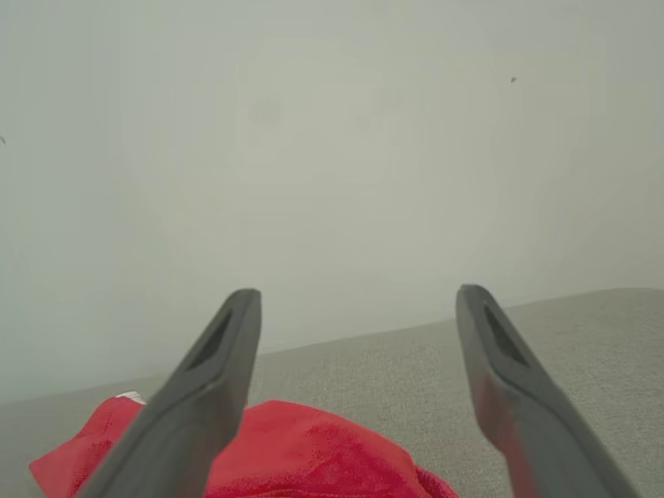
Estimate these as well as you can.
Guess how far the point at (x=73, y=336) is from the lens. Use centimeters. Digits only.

66.2

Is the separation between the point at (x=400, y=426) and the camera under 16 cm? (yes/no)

no

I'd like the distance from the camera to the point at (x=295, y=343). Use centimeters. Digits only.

64.5

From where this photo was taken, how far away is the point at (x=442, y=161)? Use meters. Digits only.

0.579

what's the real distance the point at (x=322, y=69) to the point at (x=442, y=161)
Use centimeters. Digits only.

16.9

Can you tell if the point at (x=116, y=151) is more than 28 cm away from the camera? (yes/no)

yes

